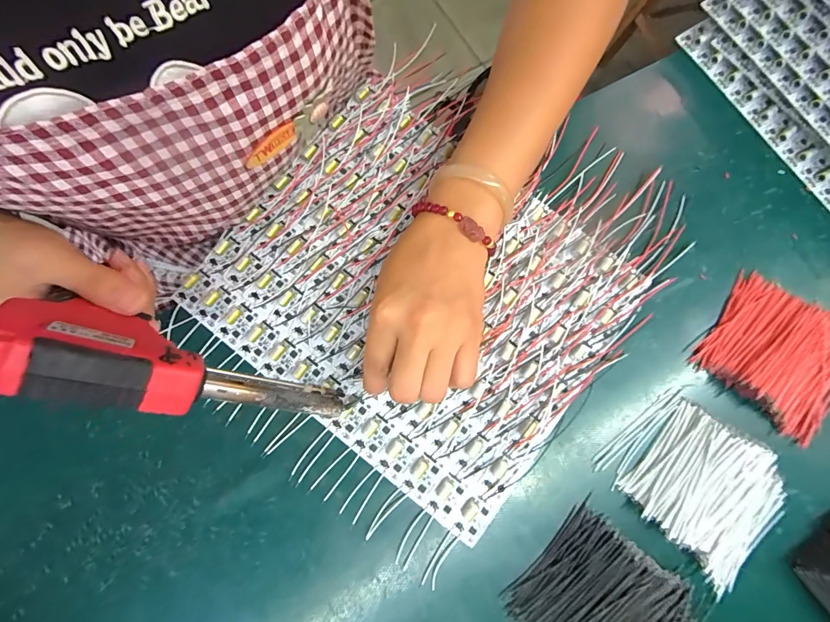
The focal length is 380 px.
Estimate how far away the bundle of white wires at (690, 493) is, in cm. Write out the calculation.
Edges: (637, 416), (758, 544)
Physical span ≈ 12.3 cm
Apparent span = √((758 - 637)² + (544 - 416)²) = 176 px
Distance from the camera = focal length · physical span / apparent span = 380 · 12.3 / 176 = 26.6 cm
